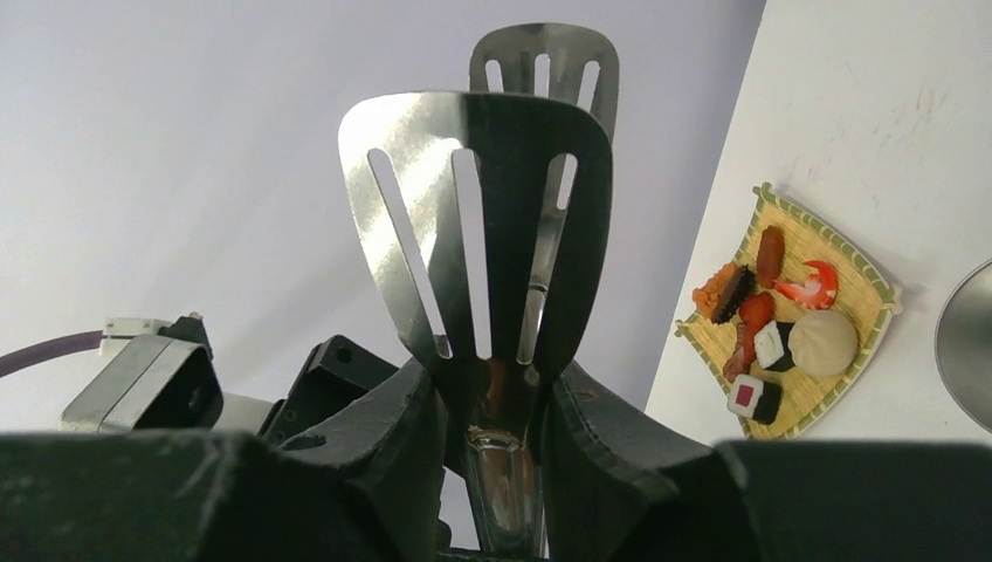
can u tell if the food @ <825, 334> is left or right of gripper right
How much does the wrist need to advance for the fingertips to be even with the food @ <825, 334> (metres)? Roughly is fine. about 0.16 metres
